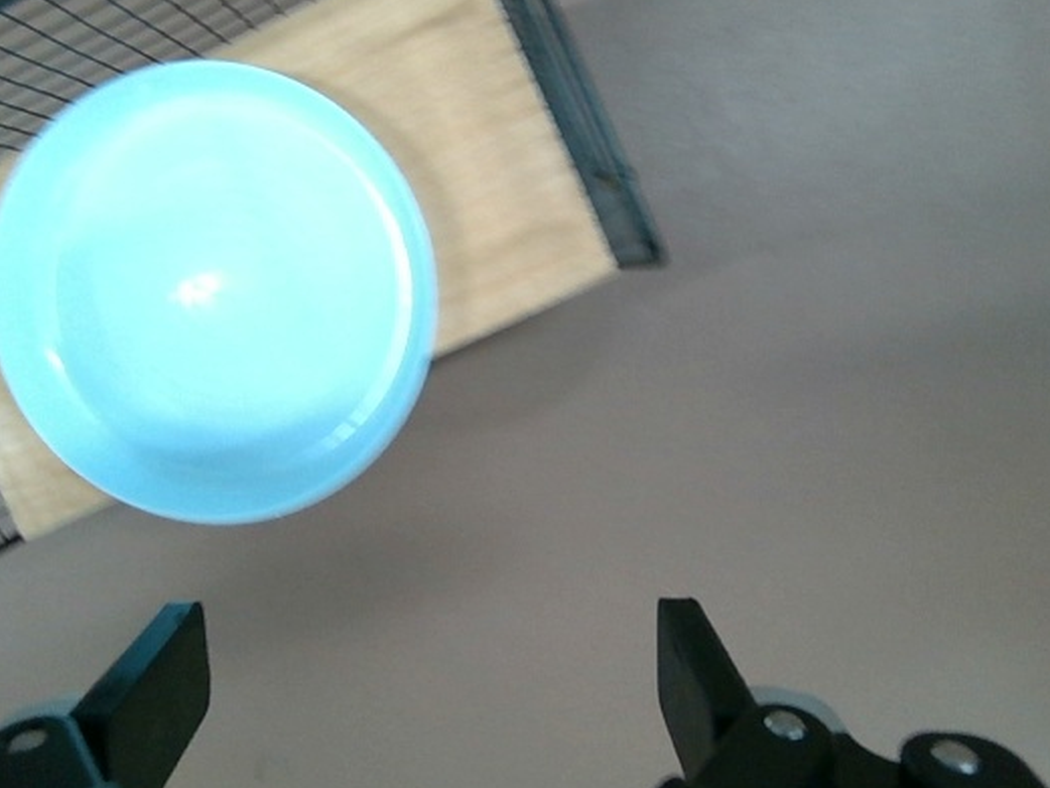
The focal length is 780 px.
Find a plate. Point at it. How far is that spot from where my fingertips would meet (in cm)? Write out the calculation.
Where the fingertips would meet: at (433, 615), depth: about 16.4 cm
Plate: at (212, 307), depth: about 32.8 cm
Forward = object depth - fingertip depth = 32.8 - 16.4 = 16.4 cm
Right of the fingertips: about -10.4 cm
Down from the fingertips: about -7.0 cm
Straight-line distance = sqrt(forward^2 + right^2 + down^2) = sqrt(16.4^2 + (-10.4)^2 + (-7.0)^2) = 20.6 cm
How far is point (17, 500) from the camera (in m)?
0.343
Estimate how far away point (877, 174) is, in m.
0.463
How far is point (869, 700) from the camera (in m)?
0.492
